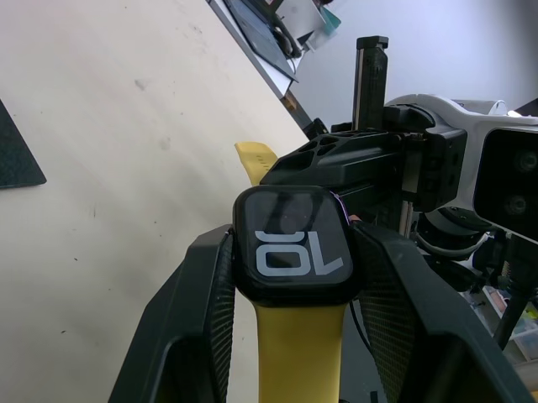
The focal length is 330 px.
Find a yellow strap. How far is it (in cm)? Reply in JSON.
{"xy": [299, 339], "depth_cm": 8.7}
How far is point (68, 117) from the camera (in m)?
0.183
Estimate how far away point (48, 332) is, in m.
0.122
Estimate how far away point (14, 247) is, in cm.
12.8
